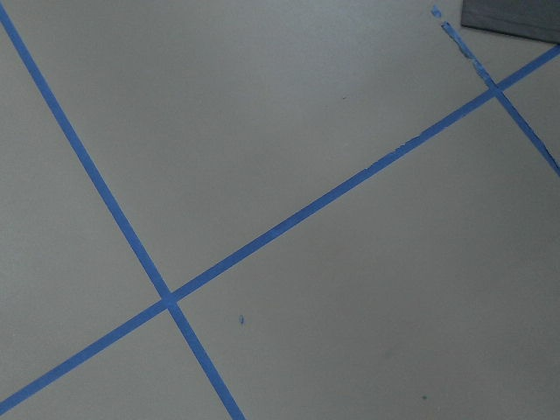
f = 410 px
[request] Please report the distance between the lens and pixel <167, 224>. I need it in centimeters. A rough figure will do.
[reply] 41 cm.
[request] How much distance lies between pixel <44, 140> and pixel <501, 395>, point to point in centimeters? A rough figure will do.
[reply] 52 cm.
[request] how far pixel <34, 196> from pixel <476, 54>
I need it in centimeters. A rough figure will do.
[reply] 49 cm.
